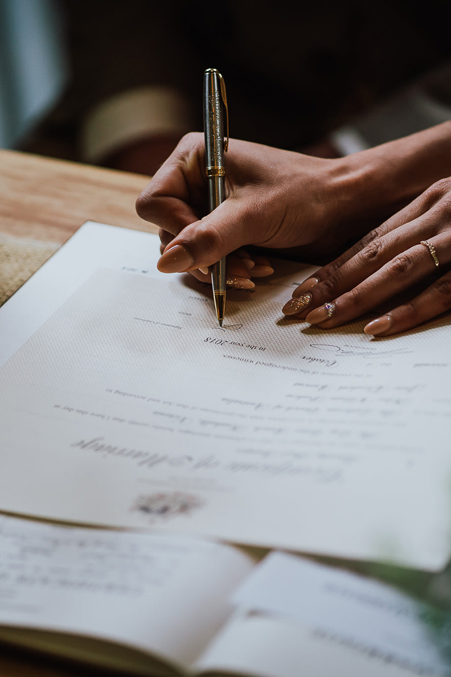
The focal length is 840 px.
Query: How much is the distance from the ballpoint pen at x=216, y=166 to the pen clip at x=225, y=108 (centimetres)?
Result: ~3.9cm
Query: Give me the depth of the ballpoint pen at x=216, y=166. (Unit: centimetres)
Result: ~41.6cm
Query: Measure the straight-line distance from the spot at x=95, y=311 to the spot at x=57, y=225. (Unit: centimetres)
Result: ~9.0cm
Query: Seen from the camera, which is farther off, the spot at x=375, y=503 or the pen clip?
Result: the pen clip
